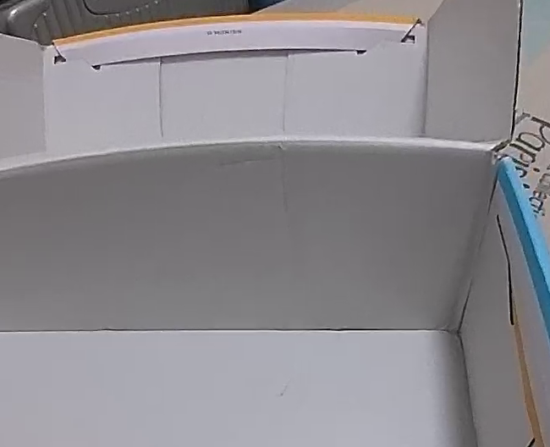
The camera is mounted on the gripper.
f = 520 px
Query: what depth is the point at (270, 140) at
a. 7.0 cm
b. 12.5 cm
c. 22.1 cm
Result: c.
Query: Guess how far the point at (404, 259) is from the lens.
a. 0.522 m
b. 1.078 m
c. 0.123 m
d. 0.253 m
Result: d.
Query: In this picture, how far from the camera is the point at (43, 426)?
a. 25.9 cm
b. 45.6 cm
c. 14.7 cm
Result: a.
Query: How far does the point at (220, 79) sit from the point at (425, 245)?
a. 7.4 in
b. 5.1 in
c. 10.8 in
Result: c.
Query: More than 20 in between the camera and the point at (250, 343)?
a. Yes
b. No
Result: b.
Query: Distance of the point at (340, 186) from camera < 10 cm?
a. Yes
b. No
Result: b.
